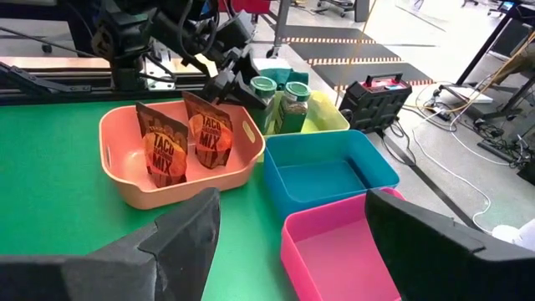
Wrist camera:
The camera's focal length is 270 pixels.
Tell me how far into the scene the green-capped spice jar at (290, 118) sits, measured from the camera. Reply in plain English. -> Looks like 48.6 cm.
Is the green-capped spice jar at (290, 118) within 4 cm of the gripper's line of approach? Yes or no? -> No.
